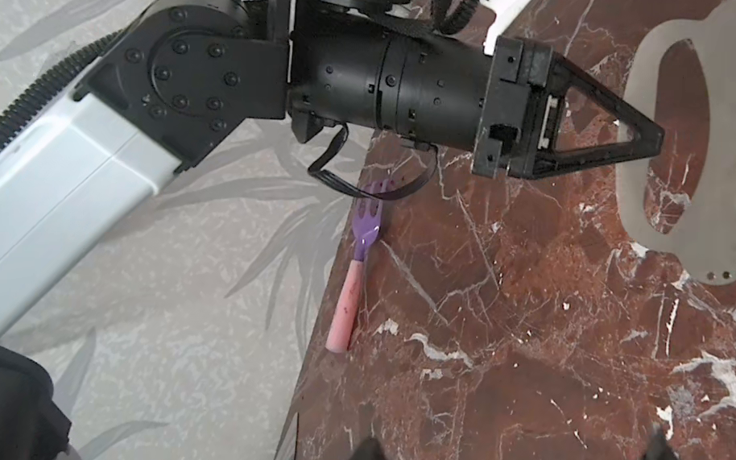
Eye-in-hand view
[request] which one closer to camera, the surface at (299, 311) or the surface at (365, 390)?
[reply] The surface at (365, 390)
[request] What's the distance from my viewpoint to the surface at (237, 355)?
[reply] Roughly 0.865 m
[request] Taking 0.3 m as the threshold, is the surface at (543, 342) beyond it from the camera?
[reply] Yep
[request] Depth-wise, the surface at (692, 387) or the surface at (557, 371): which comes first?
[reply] The surface at (692, 387)
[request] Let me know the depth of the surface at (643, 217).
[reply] Roughly 0.346 m
